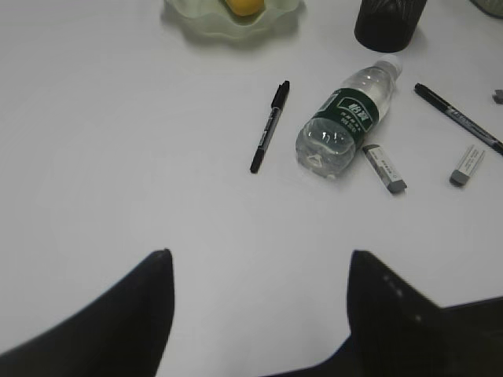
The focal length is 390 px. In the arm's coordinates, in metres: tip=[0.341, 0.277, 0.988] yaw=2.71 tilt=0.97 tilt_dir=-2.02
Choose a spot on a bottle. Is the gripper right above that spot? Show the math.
Bottle: at (328, 140)
Spot straight below the gripper: (244, 375)
Offset right in the image ≈ 0.078 m
Offset up in the image ≈ 0.200 m
Image right, in the arm's axes = (cos(yaw), sin(yaw)) = (cos(2.71), sin(2.71)) = (-0.908, 0.418)
Image up, in the arm's axes = (-sin(yaw), cos(yaw)) = (-0.418, -0.908)
Move = offset right × image right + offset up × image up = 0.078 × (-0.908, 0.418) + 0.200 × (-0.418, -0.908) = (-0.154, -0.149) m
Target = tip + move = (0.341, 0.277) + (-0.154, -0.149) = (0.187, 0.128) m
Distance to move = √((-0.154)² + (-0.149)²) = 0.214 m
Lined up (within 0.02 m)? 0.214 ≥ 0.02, so no
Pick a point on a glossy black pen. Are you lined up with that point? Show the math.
Glossy black pen: at (281, 93)
Spot straight below the gripper: (244, 375)
Offset right in the image ≈ 0.037 m
Offset up in the image ≈ 0.301 m
Image right, in the arm's axes = (cos(yaw), sin(yaw)) = (cos(2.71), sin(2.71)) = (-0.908, 0.418)
Image up, in the arm's axes = (-sin(yaw), cos(yaw)) = (-0.418, -0.908)
Move = offset right × image right + offset up × image up = 0.037 × (-0.908, 0.418) + 0.301 × (-0.418, -0.908) = (-0.159, -0.258) m
Target = tip + move = (0.341, 0.277) + (-0.159, -0.258) = (0.182, 0.019) m
Distance to move = √((-0.159)² + (-0.258)²) = 0.303 m
Lined up (within 0.02 m)? 0.303 ≥ 0.02, so no
